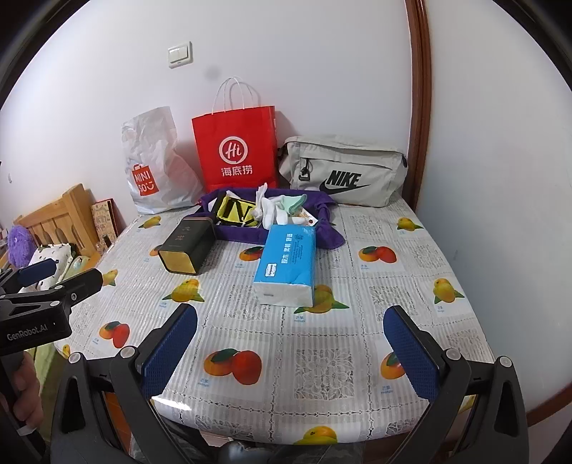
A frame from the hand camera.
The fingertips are 186 millimetres off the table.
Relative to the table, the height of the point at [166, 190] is 87 millimetres.
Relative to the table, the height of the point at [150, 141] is 244 millimetres.
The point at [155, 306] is 0 millimetres above the table.
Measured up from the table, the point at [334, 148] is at 156 millimetres.
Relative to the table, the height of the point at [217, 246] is 0 millimetres.
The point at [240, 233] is 25 millimetres above the table.
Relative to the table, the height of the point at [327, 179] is 76 millimetres.
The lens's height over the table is 293 millimetres.
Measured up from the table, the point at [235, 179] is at 65 millimetres.
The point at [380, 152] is 153 millimetres above the table.
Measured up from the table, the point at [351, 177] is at 85 millimetres.
